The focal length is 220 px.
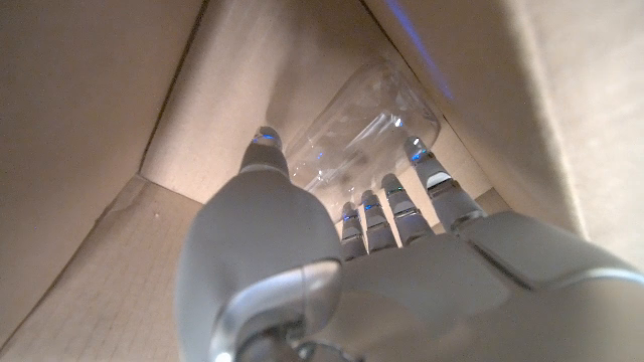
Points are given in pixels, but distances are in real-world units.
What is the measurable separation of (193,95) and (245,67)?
4.2cm

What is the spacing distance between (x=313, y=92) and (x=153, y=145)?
13.3cm

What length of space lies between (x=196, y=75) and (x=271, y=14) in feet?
0.203

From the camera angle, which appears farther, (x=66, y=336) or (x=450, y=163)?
(x=450, y=163)

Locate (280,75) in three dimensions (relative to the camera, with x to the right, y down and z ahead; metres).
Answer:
(-0.030, -0.075, 0.156)

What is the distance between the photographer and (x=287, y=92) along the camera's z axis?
6.42 inches

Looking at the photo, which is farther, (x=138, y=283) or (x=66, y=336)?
(x=138, y=283)

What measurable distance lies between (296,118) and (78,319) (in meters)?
0.175

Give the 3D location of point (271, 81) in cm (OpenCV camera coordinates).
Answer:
(-3.7, -7.2, 15.8)

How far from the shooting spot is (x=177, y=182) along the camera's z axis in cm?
20.2

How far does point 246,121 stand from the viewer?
174 millimetres

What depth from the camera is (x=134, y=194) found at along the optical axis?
18.4cm

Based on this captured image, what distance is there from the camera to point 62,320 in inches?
4.82

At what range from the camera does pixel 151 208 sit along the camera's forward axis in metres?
0.187

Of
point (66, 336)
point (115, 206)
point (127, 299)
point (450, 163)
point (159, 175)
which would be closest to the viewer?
point (66, 336)

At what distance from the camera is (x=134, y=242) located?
16.5 centimetres

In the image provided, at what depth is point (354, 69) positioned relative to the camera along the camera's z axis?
0.159 meters

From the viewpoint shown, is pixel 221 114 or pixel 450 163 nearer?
pixel 221 114

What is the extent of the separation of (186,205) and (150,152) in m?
0.052

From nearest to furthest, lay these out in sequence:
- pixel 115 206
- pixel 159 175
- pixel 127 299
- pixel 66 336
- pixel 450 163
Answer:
pixel 66 336 < pixel 127 299 < pixel 115 206 < pixel 159 175 < pixel 450 163

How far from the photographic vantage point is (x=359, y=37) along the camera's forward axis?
0.147 metres

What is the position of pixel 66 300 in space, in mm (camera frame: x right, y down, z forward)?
(-146, 57, 127)
